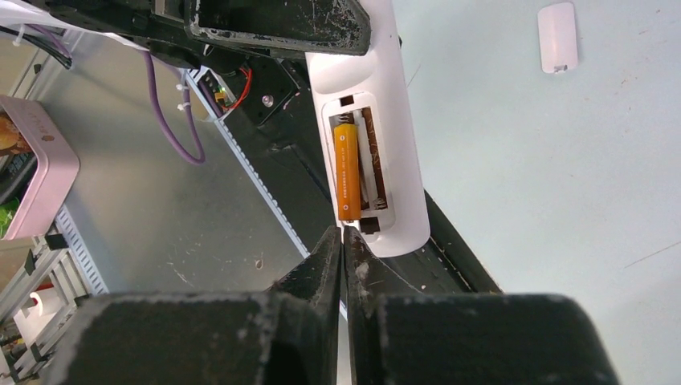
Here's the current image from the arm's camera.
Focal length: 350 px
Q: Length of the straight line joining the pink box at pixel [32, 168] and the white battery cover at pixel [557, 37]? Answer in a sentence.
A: The pink box at pixel [32, 168] and the white battery cover at pixel [557, 37] sit about 733 mm from each other.
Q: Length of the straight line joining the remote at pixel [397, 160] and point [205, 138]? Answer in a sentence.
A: The remote at pixel [397, 160] and point [205, 138] sit about 380 mm from each other.
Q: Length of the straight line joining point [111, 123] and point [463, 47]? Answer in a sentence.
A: Point [111, 123] and point [463, 47] sit about 521 mm from each other.
